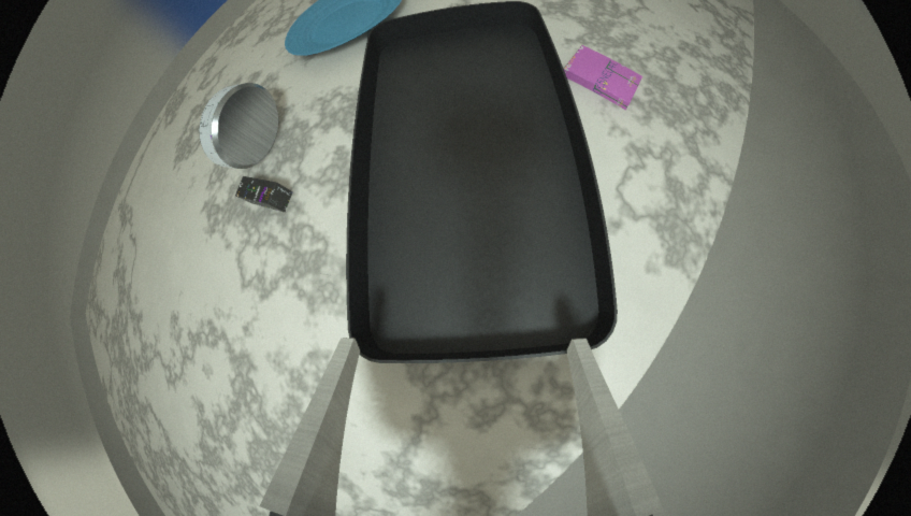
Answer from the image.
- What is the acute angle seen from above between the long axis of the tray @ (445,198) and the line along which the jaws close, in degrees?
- 86°
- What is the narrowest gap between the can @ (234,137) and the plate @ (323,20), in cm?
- 7.0 cm
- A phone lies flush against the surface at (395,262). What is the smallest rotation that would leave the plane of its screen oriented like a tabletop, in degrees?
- 0°
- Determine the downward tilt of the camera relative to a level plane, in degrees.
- 77°
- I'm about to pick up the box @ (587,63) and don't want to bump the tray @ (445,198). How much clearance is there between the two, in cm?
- 0.9 cm
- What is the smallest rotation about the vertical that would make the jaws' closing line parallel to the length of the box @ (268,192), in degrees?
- 16°
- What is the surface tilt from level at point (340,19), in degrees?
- 0°
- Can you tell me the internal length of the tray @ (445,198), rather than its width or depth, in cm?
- 30.5 cm
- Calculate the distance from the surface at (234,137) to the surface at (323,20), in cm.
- 23.0 cm
